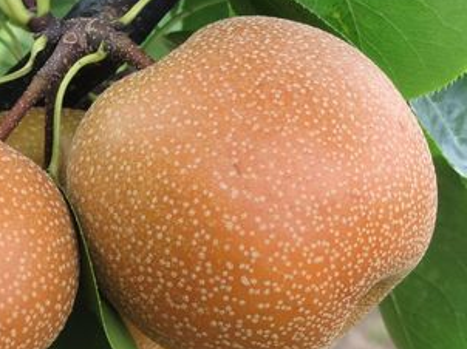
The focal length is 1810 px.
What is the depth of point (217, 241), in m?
0.42
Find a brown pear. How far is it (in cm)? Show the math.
Location: (252, 193)
Edges: (92, 252), (419, 132)
Span in the image = sqrt((419 - 92)^2 + (252 - 132)^2) = 348 px
Physical span: about 8.3 cm
Distance from the camera = focal length * physical span / span in the image = 1810 * 8.3 / 348 = 43.2 cm
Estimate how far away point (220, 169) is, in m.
0.42
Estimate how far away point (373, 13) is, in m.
0.49
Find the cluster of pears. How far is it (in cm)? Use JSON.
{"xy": [160, 207], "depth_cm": 42.9}
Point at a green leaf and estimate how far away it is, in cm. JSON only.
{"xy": [101, 343], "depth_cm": 46.4}
